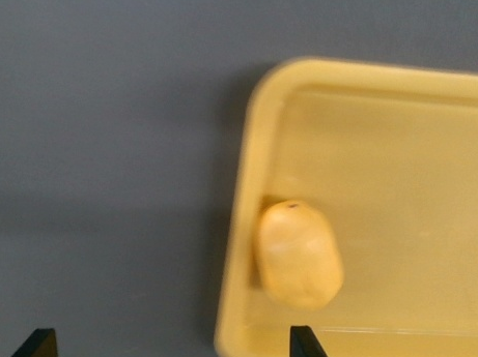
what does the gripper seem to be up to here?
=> probably picking or placing the object in the tray
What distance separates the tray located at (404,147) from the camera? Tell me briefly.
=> The camera is 29.6 centimetres from the tray located at (404,147).
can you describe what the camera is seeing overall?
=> a yellow tray sits on a plain dark grey surface, with a rounded yellow-orange object resting inside it near the left wall. two dark gripper tips poke in along the bottom edge, and the picture is a bit blurry.
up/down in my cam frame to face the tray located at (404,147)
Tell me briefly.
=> Up, in its own frame.
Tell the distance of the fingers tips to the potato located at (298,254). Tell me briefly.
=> Around 14.0 centimetres, I'd say.
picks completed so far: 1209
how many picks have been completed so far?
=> 1209 picks have been completed so far.
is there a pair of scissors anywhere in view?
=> no, there aren't any scissors in view.
